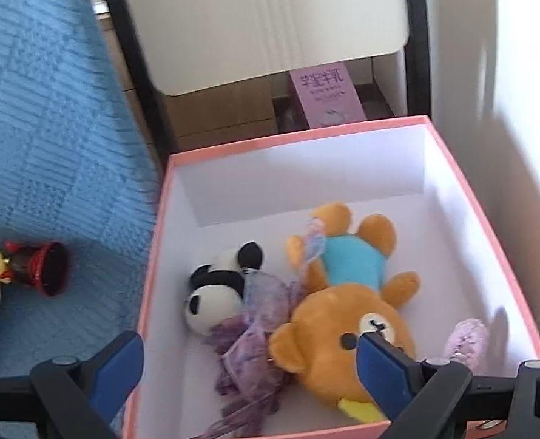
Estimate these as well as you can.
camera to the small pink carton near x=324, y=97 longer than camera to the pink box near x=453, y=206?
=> Yes
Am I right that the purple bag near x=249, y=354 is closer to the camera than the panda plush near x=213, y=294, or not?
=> Yes
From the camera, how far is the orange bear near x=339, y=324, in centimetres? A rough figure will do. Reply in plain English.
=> The camera is 34 cm from the orange bear near x=339, y=324.
